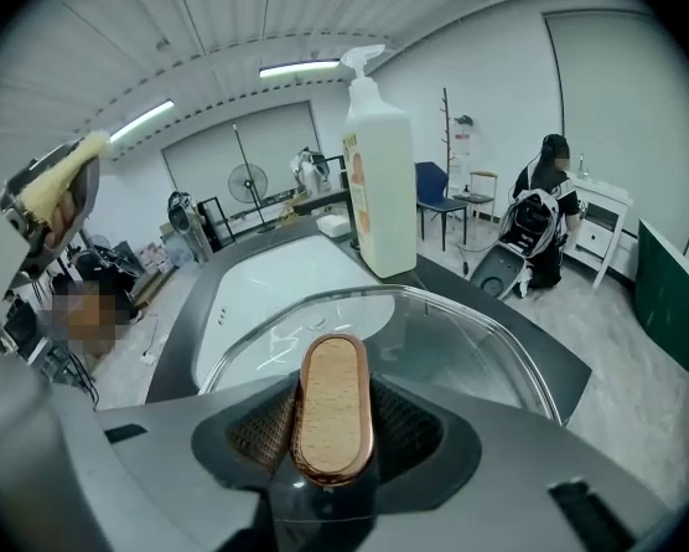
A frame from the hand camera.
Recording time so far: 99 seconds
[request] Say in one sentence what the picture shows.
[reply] The picture shows a fisheye view of a tabletop with a pump bottle and a clear lid-like object in a white-walled room filled with equipment.
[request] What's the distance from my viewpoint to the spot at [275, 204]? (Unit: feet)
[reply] 13.6
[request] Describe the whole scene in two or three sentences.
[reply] A wide-angle view looks over a dark-edged table with a white surface, where a clear pump bottle of pale liquid stands behind a clear, glass-like lid with a wood-toned oval piece in front of it. The room beyond has white walls, ceiling lights, a standing fan, a blue chair and various equipment. A person in dark clothing is near a white cabinet on the right.
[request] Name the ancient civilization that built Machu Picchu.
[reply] The Inca civilization built Machu Picchu.
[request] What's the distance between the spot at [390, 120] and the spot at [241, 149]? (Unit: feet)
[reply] 15.6
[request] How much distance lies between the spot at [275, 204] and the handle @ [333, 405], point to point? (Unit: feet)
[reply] 15.4
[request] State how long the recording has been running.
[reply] The recording has been running for 99 seconds.
